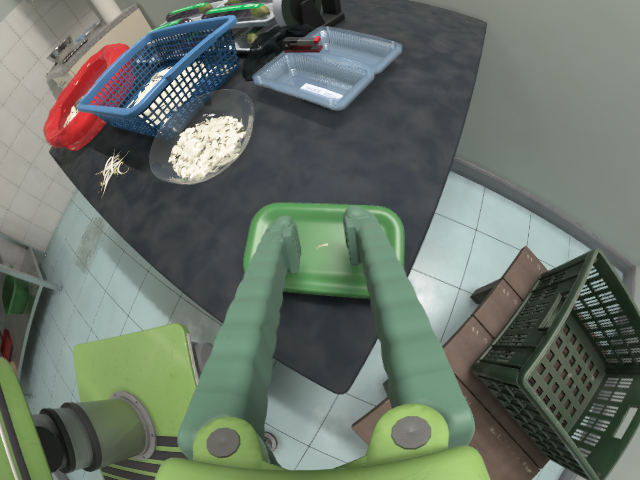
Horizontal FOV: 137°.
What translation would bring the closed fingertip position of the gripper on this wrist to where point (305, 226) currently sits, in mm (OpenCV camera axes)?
(-17, -10, 56)

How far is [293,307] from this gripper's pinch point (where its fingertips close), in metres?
0.097

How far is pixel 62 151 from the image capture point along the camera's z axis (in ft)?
1.755

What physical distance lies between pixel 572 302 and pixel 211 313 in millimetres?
577

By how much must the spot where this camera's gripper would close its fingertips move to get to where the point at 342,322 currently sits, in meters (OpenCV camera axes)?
(0.022, 0.090, 0.038)

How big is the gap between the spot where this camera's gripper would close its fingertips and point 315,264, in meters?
0.050

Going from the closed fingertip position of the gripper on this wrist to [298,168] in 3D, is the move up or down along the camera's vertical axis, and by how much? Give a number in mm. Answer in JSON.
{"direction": "up", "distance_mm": 90}

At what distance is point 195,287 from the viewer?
30.9 centimetres

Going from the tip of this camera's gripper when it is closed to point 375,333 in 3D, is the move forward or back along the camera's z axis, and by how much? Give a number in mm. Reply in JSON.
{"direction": "forward", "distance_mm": 28}

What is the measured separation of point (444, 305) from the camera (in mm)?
945

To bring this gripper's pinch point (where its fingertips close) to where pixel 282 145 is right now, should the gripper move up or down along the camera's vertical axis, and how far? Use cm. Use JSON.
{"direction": "up", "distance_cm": 13.1}

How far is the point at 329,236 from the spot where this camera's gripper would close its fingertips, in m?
0.049

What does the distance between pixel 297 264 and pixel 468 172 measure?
45.48 inches

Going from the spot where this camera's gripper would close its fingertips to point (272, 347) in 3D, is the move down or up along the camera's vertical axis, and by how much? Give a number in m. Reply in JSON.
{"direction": "down", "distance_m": 0.055}

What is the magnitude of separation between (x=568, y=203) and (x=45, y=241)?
3.495 metres

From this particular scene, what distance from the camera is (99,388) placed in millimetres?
501

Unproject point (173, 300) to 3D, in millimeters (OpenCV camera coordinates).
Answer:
(-692, 286, 1116)

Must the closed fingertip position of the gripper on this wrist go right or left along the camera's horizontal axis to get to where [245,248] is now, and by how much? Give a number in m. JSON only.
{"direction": "left", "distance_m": 0.092}

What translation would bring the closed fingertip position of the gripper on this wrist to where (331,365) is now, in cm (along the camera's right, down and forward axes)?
(1.0, 13.4, 2.3)

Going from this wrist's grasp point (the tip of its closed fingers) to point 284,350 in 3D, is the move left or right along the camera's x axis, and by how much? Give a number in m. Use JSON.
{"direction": "left", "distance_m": 0.039}
